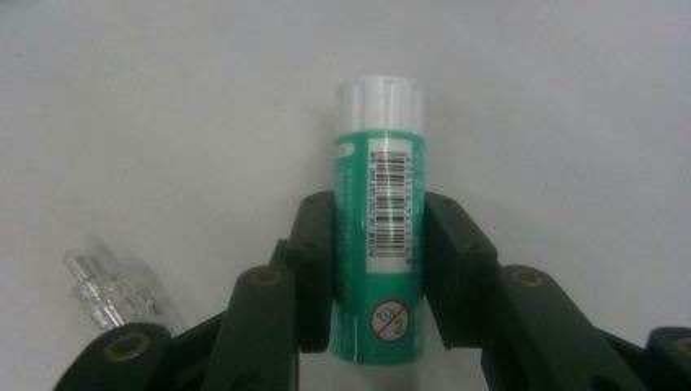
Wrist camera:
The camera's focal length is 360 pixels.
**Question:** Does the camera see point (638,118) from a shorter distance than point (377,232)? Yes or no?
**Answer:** no

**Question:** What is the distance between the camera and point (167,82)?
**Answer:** 4.8 inches

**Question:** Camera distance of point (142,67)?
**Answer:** 4.8 inches

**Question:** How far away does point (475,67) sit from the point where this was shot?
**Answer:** 4.7 inches

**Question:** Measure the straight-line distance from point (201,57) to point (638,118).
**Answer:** 5.8 inches

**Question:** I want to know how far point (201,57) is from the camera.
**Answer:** 4.8 inches

